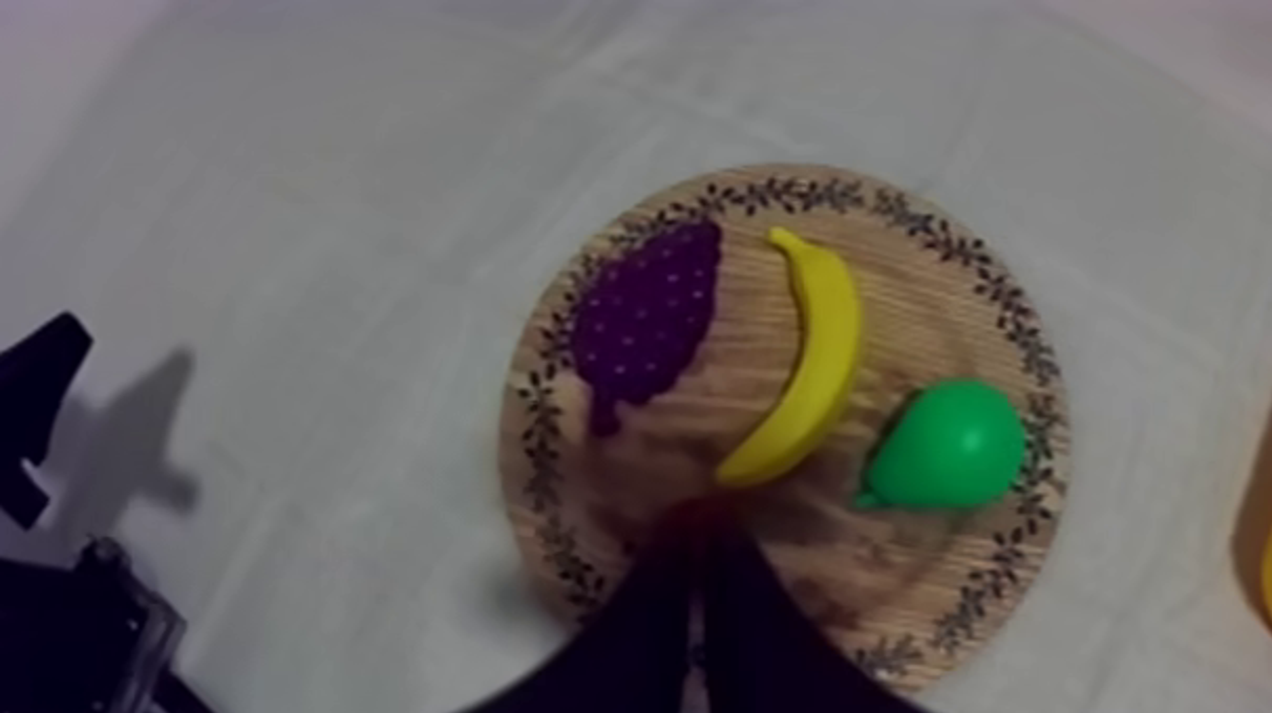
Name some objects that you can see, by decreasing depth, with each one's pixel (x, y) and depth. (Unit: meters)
1. yellow toy banana: [828, 298], 0.420 m
2. round wooden plate: [907, 598], 0.403 m
3. purple toy grapes: [645, 317], 0.403 m
4. green toy pear: [960, 443], 0.375 m

